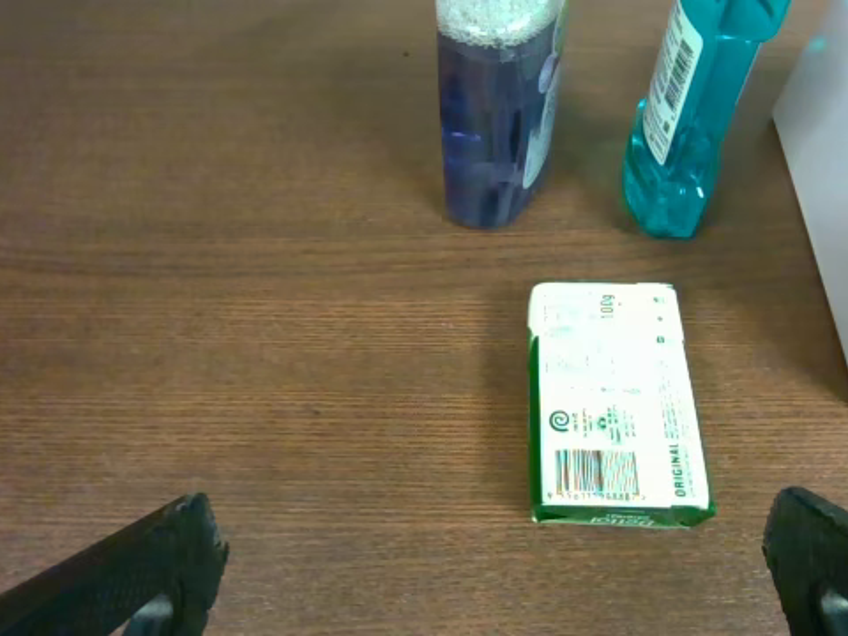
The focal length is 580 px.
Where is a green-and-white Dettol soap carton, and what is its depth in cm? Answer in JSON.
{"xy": [617, 461], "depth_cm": 18.2}
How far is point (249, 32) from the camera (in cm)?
36.5
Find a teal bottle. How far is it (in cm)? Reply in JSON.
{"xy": [719, 29], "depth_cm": 19.6}
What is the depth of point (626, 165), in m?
0.272
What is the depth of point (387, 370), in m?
0.228
